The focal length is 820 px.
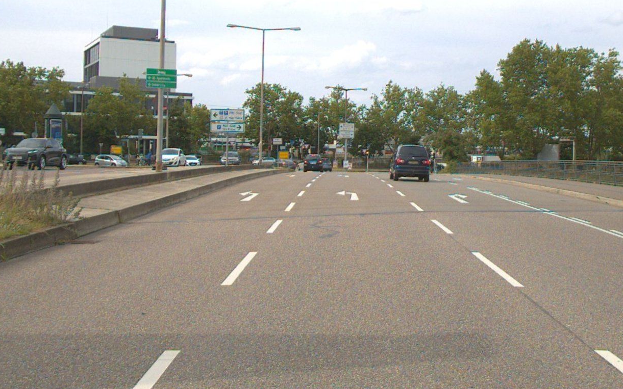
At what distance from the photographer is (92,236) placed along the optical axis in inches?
581

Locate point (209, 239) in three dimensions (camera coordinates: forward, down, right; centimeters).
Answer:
(1411, 73, -171)

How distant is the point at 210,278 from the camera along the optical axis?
32.8ft

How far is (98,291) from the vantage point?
921 cm

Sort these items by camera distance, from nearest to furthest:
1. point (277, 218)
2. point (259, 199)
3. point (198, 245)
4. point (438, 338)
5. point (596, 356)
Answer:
1. point (596, 356)
2. point (438, 338)
3. point (198, 245)
4. point (277, 218)
5. point (259, 199)

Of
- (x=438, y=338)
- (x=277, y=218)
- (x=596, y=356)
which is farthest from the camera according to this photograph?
(x=277, y=218)

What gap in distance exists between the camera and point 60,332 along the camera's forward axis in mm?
7165

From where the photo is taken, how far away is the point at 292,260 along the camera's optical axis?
11.6m

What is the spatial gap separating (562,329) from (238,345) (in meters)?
2.77

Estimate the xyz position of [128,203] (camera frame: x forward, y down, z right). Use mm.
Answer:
(18693, 190, -4054)

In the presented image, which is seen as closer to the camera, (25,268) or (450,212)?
(25,268)

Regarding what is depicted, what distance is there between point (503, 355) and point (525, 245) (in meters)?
7.31

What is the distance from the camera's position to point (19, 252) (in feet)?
38.9

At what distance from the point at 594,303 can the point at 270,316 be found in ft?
10.9

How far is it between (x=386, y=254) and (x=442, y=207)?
31.2 ft

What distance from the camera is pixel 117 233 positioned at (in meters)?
15.3

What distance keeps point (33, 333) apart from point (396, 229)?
30.4ft

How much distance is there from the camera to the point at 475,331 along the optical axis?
23.2ft

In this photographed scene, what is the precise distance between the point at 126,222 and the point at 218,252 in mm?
5519

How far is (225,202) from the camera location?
76.5ft

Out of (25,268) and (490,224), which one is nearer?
(25,268)

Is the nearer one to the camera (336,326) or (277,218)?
(336,326)

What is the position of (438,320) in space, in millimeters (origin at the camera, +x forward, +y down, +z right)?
(7507, 1097, 1156)
